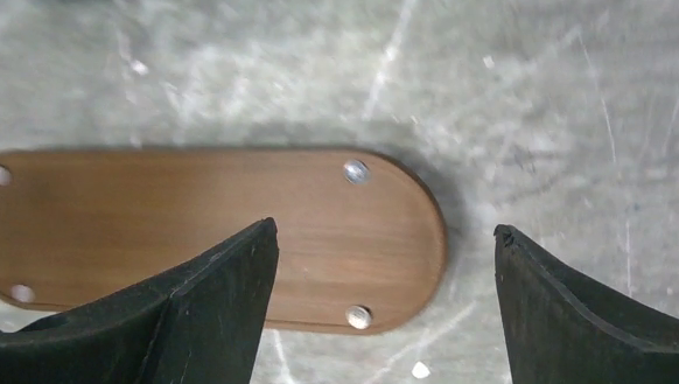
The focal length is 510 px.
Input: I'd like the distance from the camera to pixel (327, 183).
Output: 26.1 cm.
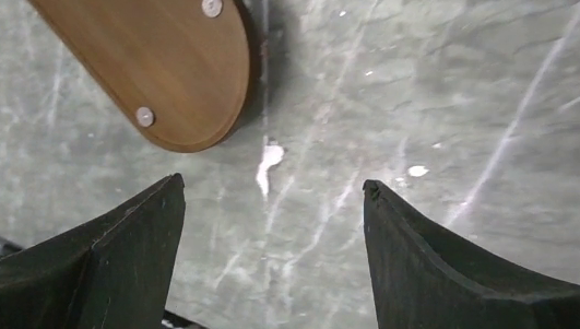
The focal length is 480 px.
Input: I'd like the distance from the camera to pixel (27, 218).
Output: 40.9 cm.
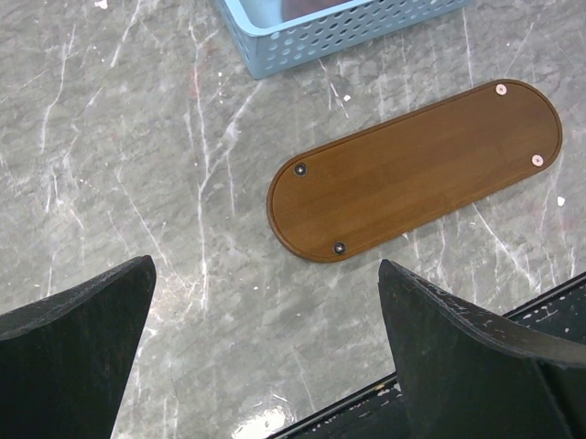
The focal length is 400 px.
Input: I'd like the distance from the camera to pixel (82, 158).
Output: 34.9 cm.
